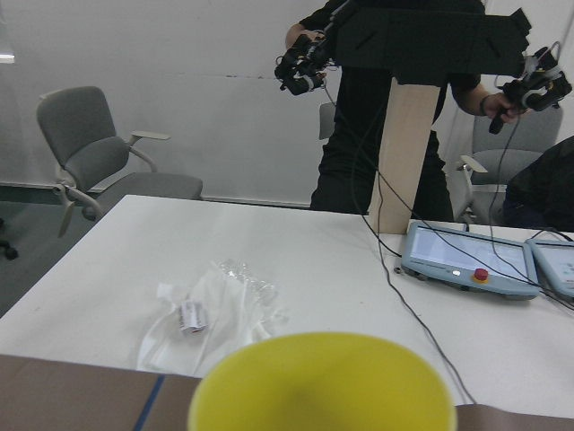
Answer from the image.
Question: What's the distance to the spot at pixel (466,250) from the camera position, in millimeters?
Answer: 1020 mm

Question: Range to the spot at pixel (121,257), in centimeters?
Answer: 100.8 cm

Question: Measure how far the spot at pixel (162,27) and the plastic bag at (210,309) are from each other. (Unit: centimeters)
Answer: 176.3 cm

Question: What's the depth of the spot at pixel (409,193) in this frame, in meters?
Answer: 1.076 m

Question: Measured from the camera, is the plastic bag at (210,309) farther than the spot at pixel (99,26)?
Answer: no

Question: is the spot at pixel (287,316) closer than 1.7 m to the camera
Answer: yes

